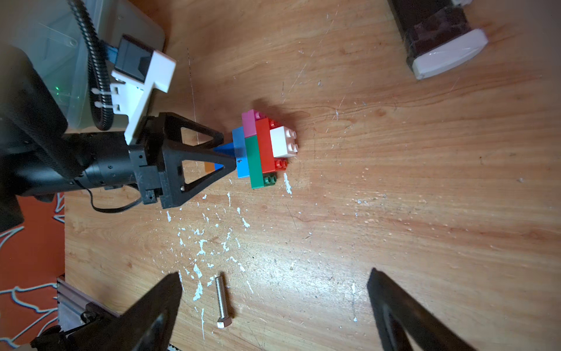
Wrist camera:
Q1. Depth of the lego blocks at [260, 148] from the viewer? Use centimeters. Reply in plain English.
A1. It's roughly 24.5 centimeters from the lens.

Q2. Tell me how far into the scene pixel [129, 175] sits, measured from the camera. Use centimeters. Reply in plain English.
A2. Roughly 21.2 centimeters from the viewpoint.

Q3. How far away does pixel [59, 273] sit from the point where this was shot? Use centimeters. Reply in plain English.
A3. Roughly 60.7 centimeters from the viewpoint.

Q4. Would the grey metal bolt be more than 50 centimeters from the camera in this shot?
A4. Nope

